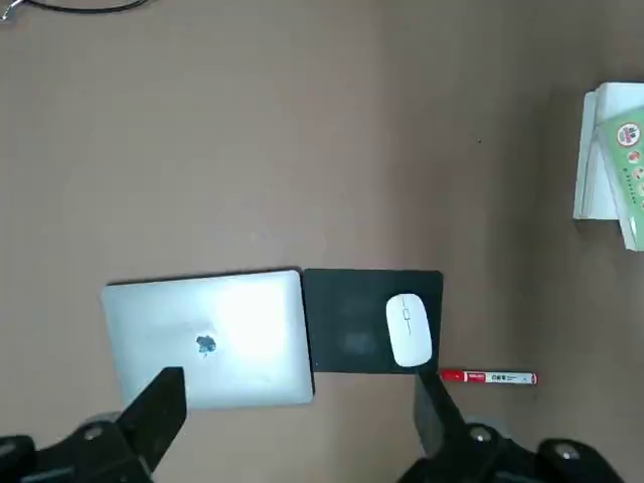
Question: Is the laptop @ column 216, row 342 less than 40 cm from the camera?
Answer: No.

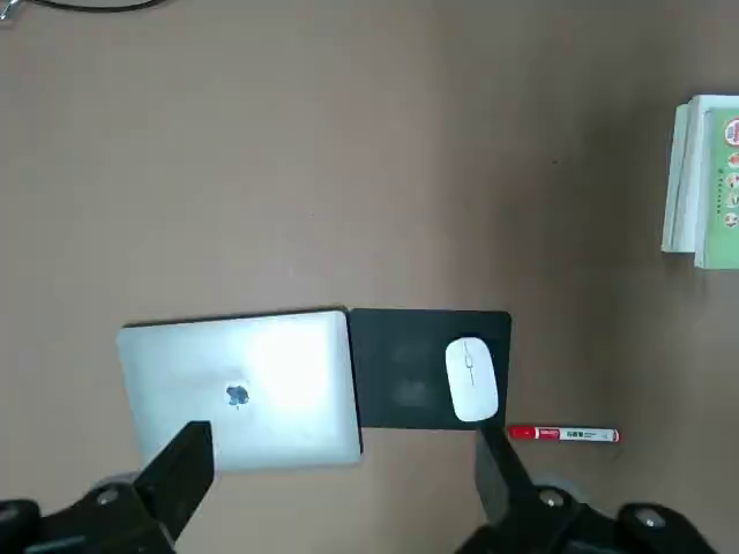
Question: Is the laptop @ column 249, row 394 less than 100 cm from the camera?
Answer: Yes.

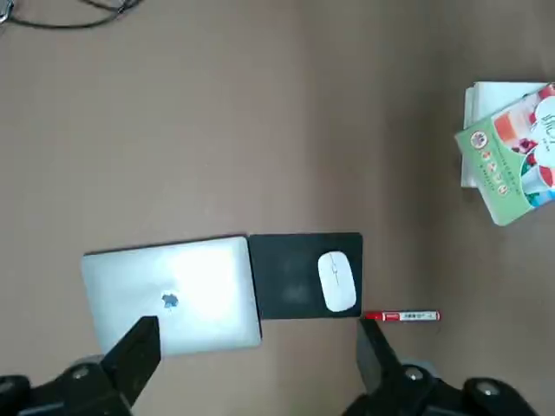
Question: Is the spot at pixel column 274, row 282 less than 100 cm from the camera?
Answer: Yes.

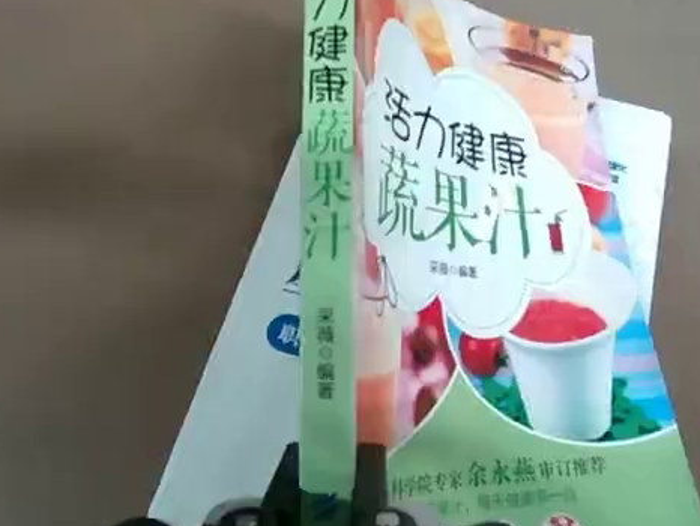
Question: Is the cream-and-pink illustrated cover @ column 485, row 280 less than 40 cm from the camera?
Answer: Yes.

